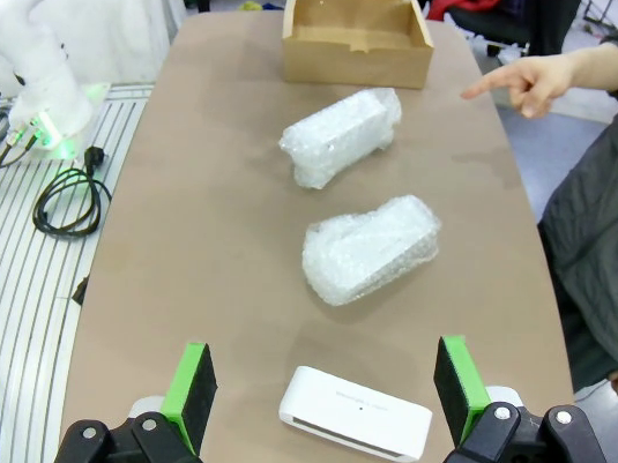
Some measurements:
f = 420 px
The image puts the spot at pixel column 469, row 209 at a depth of 55 centimeters.
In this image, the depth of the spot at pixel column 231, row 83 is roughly 68 centimeters.
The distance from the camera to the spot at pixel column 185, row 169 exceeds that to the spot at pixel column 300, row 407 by 23 centimeters.
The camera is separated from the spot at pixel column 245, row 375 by 43 centimeters.
